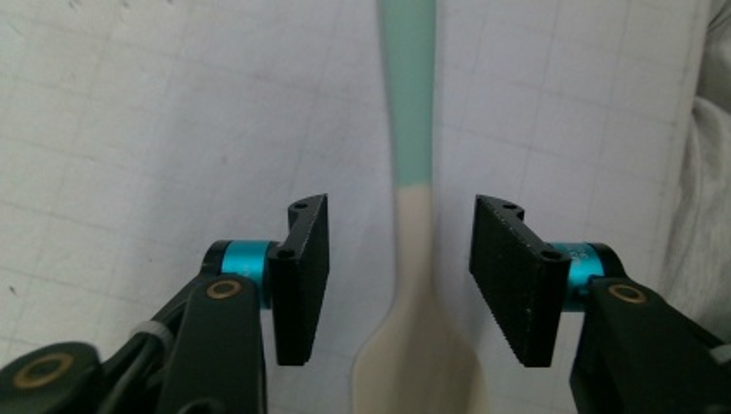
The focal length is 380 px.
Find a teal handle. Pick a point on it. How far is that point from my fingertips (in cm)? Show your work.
Where the fingertips would meet: pixel (397, 231), depth ≈ 11.4 cm
Teal handle: pixel (409, 104), depth ≈ 12.4 cm
Forward = object depth − fingertip depth = 12.4 − 11.4 = 1.0 cm
Right of the fingertips ≈ 0.5 cm
Down from the fingertips ≈ -4.2 cm
Distance = √(forward² + right² + down²) = √(1.0² + 0.5² + (-4.2)²) = 4.3 cm
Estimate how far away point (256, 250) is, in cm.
7.8
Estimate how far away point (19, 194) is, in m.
0.119
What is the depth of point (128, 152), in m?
0.121
